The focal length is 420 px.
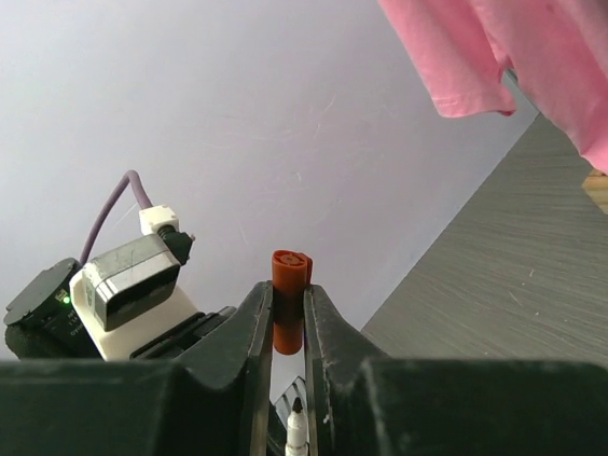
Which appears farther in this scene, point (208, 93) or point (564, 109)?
point (208, 93)

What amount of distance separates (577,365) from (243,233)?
724 millimetres

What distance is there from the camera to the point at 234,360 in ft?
0.26

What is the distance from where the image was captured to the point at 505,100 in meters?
0.42

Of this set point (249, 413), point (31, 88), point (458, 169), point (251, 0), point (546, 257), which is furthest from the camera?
point (458, 169)

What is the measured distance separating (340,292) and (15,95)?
0.62 meters

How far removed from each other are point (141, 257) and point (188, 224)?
1.731ft

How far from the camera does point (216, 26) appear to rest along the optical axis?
2.285ft

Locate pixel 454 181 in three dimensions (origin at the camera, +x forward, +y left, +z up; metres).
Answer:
(0.825, -0.290, 0.089)

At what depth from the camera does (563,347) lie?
427mm

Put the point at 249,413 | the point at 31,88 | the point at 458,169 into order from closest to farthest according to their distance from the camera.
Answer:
the point at 249,413, the point at 31,88, the point at 458,169

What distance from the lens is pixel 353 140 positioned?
0.77m

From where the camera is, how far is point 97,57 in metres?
0.66

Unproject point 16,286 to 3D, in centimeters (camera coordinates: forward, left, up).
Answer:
(66.9, 46.7, -9.4)

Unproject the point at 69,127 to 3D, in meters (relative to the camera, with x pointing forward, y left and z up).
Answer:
(0.663, 0.371, 0.159)

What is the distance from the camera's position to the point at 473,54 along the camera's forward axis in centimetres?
39.8

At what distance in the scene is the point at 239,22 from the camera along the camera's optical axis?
0.70m

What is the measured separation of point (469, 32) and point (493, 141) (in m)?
0.49

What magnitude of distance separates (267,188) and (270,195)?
0.01 m

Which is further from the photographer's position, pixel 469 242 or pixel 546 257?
pixel 469 242

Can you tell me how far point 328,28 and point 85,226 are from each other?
0.53 metres

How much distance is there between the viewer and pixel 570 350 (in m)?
0.42

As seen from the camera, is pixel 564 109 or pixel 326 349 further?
pixel 564 109
